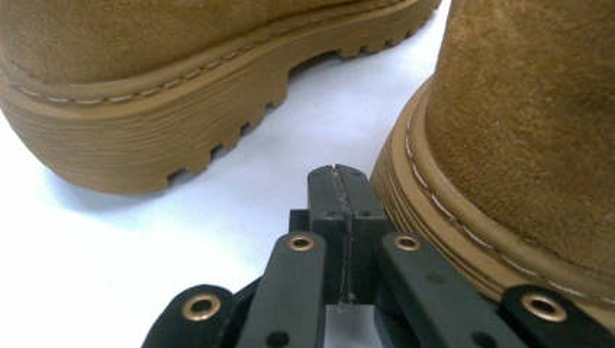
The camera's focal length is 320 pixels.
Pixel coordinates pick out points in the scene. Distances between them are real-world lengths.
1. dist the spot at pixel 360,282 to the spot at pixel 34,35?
My estimate is 108 mm.
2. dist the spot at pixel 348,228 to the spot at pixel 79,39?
My estimate is 89 mm.
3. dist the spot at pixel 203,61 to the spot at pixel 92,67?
My estimate is 33 mm.
